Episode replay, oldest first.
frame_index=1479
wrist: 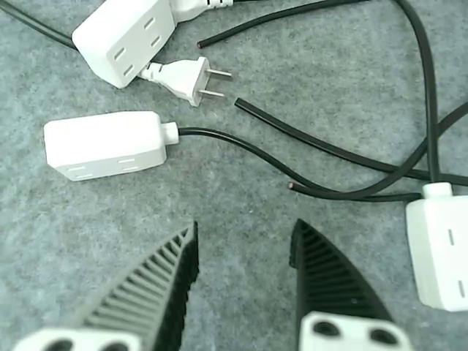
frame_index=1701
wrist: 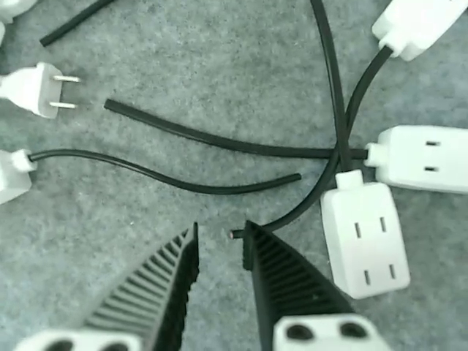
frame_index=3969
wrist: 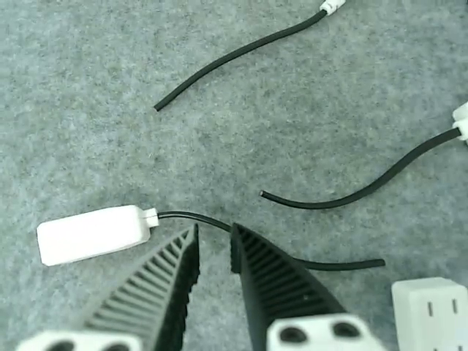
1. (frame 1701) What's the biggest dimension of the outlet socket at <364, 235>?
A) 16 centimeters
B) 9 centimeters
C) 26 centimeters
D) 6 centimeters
D
